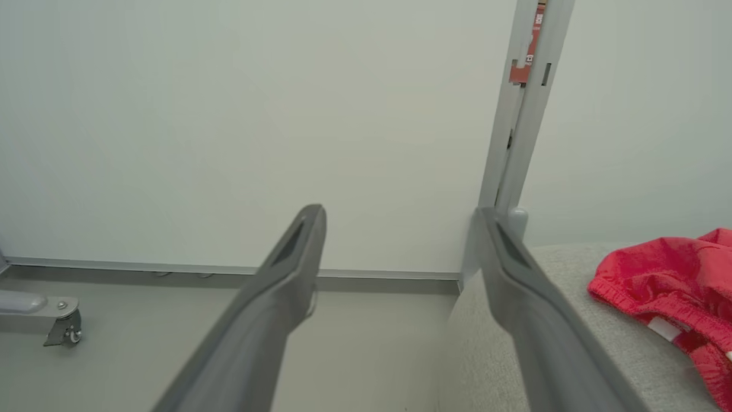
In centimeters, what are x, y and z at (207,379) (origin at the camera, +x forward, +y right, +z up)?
(6.5, -2.6, -2.9)

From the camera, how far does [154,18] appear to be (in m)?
0.536

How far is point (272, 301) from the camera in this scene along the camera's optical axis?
0.081m

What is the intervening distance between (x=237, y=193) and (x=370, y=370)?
390 mm

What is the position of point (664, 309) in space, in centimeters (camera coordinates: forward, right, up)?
(27.6, 23.1, -8.1)

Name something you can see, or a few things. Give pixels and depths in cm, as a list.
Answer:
- grey seat (507, 384): 31.8 cm

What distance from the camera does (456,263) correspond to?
29.72 inches

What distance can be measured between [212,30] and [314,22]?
15.1 cm

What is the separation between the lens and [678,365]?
0.271m

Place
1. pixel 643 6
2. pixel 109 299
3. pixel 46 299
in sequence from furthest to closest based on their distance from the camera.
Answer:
pixel 109 299 → pixel 46 299 → pixel 643 6

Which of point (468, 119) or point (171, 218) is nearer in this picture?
point (468, 119)

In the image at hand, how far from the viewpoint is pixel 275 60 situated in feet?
1.849

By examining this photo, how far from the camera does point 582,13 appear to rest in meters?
0.516

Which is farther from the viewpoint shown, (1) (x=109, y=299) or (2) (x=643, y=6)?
(1) (x=109, y=299)

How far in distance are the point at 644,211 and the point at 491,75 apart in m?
0.418

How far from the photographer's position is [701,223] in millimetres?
692

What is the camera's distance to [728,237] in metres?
0.304

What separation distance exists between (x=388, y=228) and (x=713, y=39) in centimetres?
61.1
